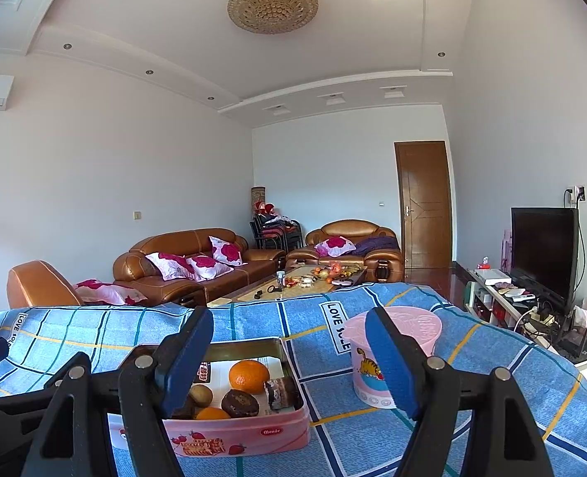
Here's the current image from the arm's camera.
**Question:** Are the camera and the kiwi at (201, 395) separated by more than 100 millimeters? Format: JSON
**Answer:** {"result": true}

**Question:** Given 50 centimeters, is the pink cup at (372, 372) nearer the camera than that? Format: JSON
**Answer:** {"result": true}

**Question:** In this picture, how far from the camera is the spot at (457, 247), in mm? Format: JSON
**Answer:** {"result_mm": 3529}

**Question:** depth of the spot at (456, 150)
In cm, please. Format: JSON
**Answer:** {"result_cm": 320.0}

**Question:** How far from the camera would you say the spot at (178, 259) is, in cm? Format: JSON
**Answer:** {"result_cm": 226.7}

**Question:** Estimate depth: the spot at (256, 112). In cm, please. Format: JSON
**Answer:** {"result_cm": 396.2}

